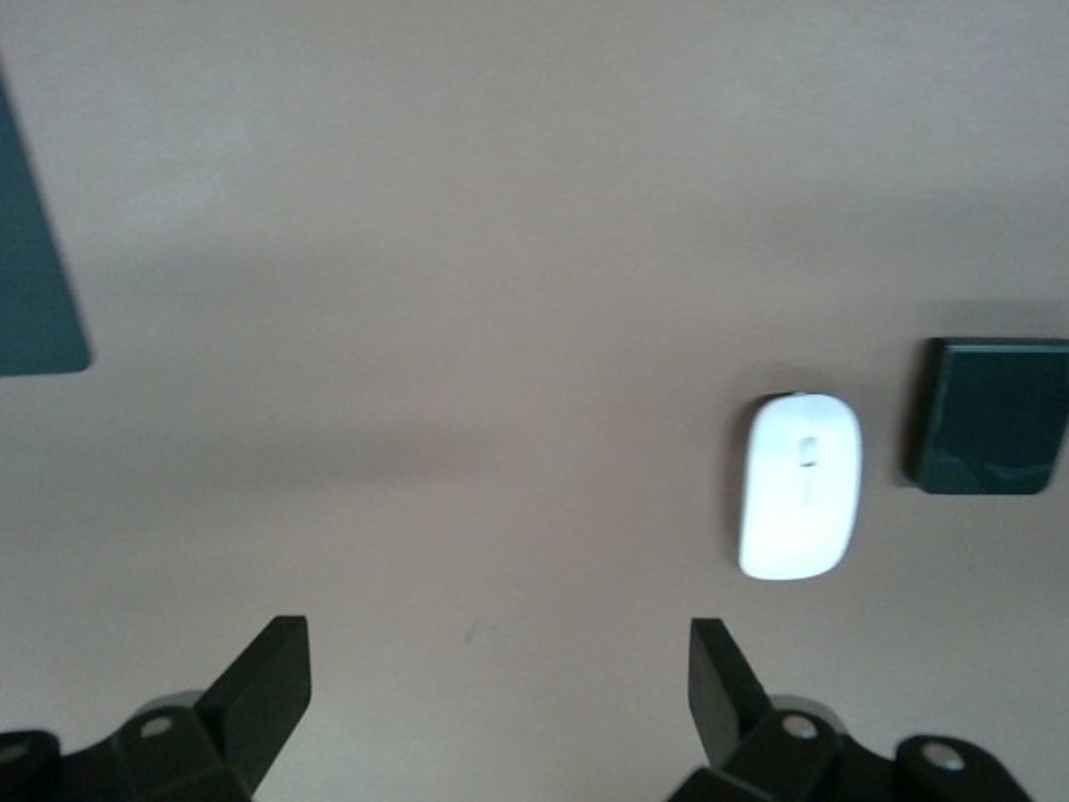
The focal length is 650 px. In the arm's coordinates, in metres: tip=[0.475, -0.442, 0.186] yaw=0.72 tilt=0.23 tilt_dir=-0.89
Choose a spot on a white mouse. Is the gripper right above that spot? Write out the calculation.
White mouse: at (804, 463)
Going straight down, the gripper lands at: (522, 410)
Error right in the image: about 0.146 m
Error up in the image: about -0.024 m
Image right, in the arm's axes = (cos(yaw), sin(yaw)) = (cos(0.72), sin(0.72)) = (0.752, 0.659)
Image up, in the arm's axes = (-sin(yaw), cos(yaw)) = (-0.659, 0.752)
Move = error right * image right + error up * image up = 0.146 * (0.752, 0.659) + (-0.024) * (-0.659, 0.752) = (0.126, 0.078) m
Goal = tip + move = (0.475, -0.442) + (0.126, 0.078) = (0.601, -0.364) m
Distance to move = sqrt(0.126^2 + 0.078^2) = 0.148 m
Lined up (within 0.02 m)? 0.148 >= 0.02, so no
